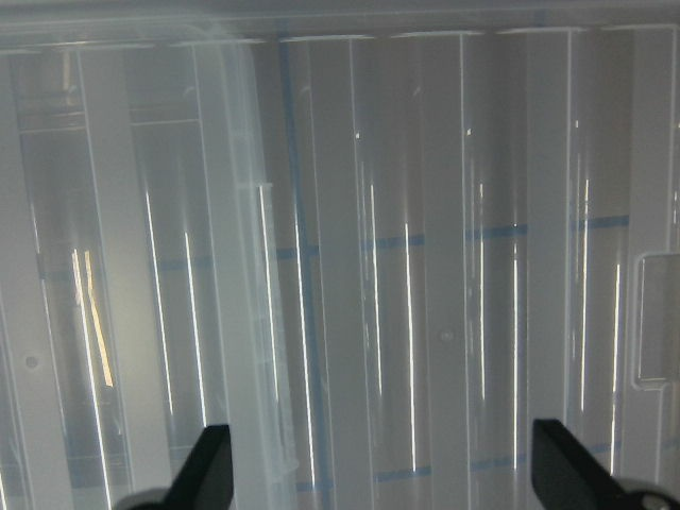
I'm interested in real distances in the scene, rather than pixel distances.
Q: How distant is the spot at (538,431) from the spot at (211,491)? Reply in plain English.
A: Roughly 9.0 cm.
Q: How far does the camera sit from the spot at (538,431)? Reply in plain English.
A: 14.0 cm or so.
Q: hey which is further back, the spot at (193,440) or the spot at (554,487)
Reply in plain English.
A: I think the spot at (193,440).
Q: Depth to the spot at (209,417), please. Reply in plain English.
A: Around 30.5 cm.
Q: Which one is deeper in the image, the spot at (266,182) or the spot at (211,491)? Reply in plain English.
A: The spot at (266,182) is farther.
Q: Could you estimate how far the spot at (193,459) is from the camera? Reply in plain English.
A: 12.4 cm, roughly.
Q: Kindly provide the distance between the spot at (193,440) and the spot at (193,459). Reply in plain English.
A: They're about 19.7 cm apart.
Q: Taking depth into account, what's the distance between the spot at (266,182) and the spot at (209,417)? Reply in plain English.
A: Straight line: 14.8 cm.
